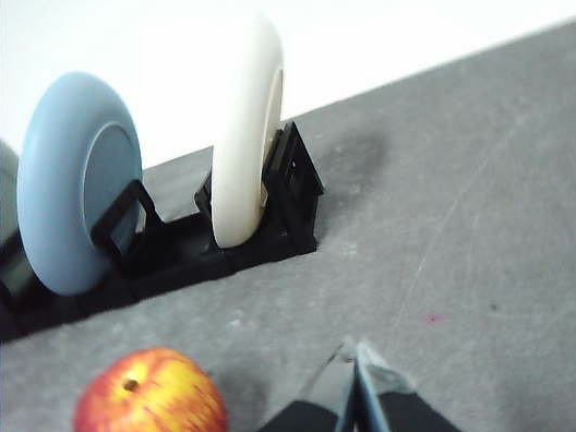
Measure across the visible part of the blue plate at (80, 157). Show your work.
Physical size ≈ 18.0 cm
Edge pixels: (40, 279), (108, 86)
Size in pixels = √((108 − 40)² + (279 − 86)²) = 205 px
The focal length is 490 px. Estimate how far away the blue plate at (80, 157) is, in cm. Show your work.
Distance from the camera = focal length × physical size / size in pixels = 490 × 18.0 / 205 = 43.0 cm
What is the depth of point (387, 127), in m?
0.599
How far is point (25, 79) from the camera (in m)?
0.745
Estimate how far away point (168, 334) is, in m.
0.403
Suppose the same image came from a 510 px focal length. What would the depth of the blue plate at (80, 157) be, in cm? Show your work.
Distance from the camera = focal length × physical size / size in pixels = 510 × 18.0 / 205 = 44.8 cm
